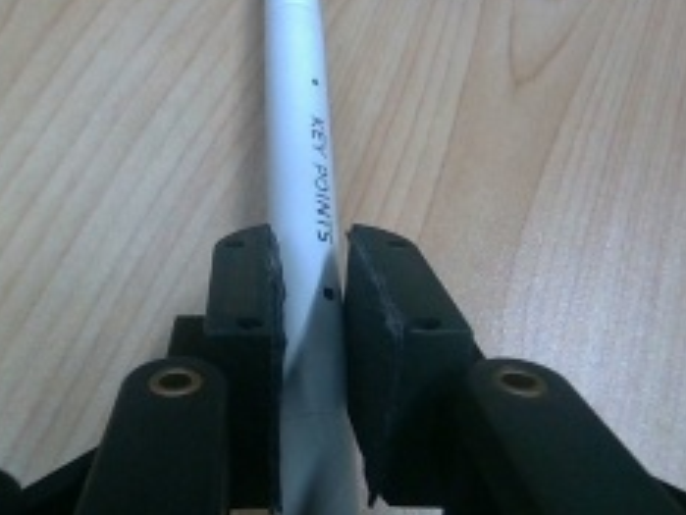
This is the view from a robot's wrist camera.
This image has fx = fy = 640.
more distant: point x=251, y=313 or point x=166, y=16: point x=166, y=16
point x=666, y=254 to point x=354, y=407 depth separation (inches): 2
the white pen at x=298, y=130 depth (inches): 5
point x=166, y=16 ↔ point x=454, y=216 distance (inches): 3
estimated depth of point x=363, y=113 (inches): 6
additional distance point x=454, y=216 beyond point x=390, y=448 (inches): 2
